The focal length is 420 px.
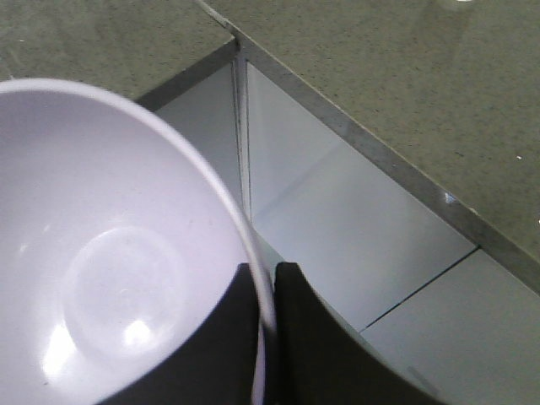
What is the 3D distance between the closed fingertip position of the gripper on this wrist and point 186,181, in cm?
4.8

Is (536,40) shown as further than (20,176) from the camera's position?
Yes

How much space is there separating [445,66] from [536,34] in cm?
14.1

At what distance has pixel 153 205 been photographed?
0.511 feet

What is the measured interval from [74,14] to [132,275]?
0.525 metres

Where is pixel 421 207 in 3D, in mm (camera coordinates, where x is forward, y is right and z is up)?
(497, 179, -22)

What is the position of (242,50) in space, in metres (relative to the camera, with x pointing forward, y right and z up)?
(0.561, -0.036, 0.186)

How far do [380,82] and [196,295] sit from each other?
411mm

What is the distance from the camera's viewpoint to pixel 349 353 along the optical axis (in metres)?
0.074

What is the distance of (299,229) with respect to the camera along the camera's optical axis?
35.25 inches

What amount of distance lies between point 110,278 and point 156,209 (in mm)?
34

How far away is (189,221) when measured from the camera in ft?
0.494

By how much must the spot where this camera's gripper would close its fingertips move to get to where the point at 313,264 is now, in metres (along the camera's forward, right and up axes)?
(0.860, 0.102, -0.146)

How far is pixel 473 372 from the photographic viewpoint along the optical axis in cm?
67.9

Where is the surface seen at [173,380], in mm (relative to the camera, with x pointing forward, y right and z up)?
(64, -14, -29)

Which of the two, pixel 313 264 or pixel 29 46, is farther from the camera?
pixel 313 264

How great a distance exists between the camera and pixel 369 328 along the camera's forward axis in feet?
3.139

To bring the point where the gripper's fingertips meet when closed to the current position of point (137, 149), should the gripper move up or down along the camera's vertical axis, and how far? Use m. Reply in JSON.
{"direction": "up", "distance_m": 0.043}

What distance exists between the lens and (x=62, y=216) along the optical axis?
0.162 m

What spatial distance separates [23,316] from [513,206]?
1.387 feet

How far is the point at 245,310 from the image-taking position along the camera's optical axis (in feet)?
0.291

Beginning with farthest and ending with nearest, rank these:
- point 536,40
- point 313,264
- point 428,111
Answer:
point 313,264 → point 536,40 → point 428,111

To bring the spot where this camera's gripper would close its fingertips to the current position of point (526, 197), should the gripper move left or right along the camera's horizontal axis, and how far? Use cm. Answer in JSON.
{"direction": "right", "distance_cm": 25.7}

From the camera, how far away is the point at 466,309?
0.570 m

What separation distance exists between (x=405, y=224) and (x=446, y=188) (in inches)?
4.98

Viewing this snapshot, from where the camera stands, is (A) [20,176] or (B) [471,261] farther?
(B) [471,261]

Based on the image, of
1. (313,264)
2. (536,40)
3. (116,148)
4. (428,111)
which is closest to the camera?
(116,148)
